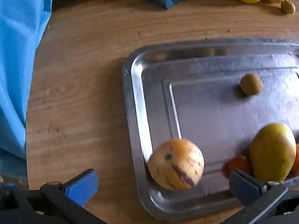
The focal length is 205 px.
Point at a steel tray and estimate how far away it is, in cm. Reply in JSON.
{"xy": [139, 84], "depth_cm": 23.9}
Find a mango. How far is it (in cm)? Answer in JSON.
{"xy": [273, 152], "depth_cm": 17.8}
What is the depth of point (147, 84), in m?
0.24
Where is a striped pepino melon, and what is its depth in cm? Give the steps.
Pixel: (176, 164)
Edge pixels: (147, 164), (204, 164)
Size in the image = 204 - 147 = 57 px
Physical size ≈ 5.2 cm
Distance = focal length * physical size / size in the image = 205 * 5.2 / 57 = 18.7 cm
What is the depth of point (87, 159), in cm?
21.5
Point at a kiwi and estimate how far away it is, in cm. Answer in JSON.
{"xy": [251, 84], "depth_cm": 22.7}
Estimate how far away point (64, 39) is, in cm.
26.3
